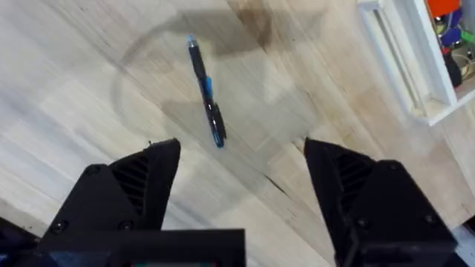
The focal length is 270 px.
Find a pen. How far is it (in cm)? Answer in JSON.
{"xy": [213, 114], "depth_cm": 32.8}
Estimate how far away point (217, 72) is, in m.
0.315
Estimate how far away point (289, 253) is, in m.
0.454
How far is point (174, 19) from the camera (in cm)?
28.5
